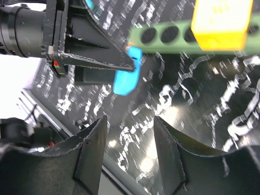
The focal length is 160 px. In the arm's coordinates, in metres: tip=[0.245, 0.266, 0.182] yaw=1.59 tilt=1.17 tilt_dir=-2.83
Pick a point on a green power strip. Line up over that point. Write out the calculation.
Green power strip: pixel (159, 37)
Spot straight below the gripper: (183, 126)
Error right in the picture ~ -0.023 m
Error up in the picture ~ 0.167 m
Picture right, in the arm's axes = (cos(yaw), sin(yaw)) = (cos(1.59), sin(1.59)) = (-0.019, 1.000)
Picture up, in the arm's axes = (-sin(yaw), cos(yaw)) = (-1.000, -0.019)
Move = error right * picture right + error up * picture up = -0.023 * (-0.019, 1.000) + 0.167 * (-1.000, -0.019) = (-0.167, -0.026) m
Target = tip + move = (0.245, 0.266) + (-0.167, -0.026) = (0.078, 0.240) m
Length of the move = sqrt((-0.167)**2 + (-0.026)**2) = 0.169 m
Already lined up (within 0.02 m)? 0.169 >= 0.02, so no
